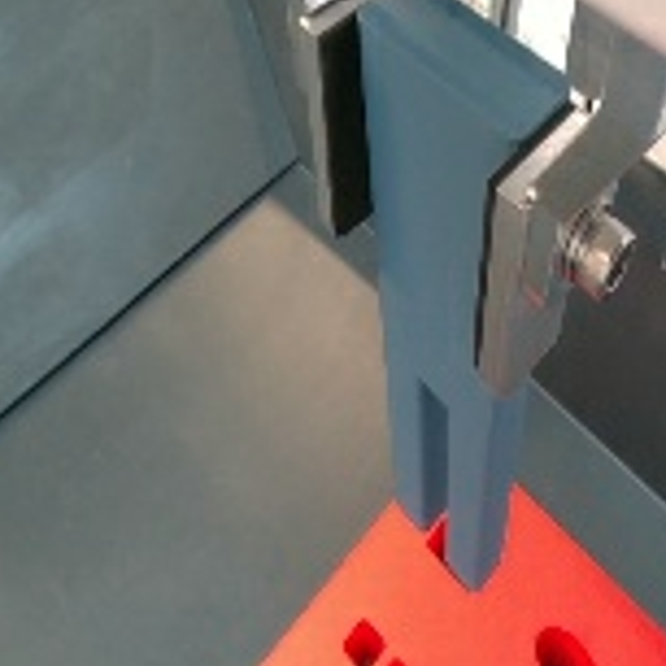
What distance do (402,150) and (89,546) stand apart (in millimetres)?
392

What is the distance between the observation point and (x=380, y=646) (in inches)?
14.81

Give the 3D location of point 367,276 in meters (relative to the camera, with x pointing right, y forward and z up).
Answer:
(0.029, 0.555, 0.034)

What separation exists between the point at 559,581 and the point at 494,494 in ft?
0.720

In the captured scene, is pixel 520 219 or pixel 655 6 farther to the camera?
pixel 520 219

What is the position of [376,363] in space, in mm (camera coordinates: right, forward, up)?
(34, 516, -18)

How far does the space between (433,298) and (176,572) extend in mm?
342

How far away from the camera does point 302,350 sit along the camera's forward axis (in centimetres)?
52.6

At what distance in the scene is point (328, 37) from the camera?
133 mm

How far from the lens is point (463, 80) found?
0.119 metres

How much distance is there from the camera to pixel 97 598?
444mm

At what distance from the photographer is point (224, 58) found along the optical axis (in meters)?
0.592

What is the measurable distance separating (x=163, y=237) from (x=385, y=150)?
44.7 cm

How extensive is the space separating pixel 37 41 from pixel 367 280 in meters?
0.276

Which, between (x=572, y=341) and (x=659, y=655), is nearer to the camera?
(x=659, y=655)

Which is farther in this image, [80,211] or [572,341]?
[80,211]

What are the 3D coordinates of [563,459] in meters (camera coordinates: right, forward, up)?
(0.163, 0.465, -0.067)

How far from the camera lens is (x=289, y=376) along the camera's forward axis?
0.515m

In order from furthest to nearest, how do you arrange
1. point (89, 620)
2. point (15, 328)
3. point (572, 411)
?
point (15, 328)
point (572, 411)
point (89, 620)

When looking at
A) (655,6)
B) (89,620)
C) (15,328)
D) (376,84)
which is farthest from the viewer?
(15,328)

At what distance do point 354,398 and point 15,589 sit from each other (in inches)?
9.61

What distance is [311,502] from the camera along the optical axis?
0.465 metres

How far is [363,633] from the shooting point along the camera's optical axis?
0.379 m
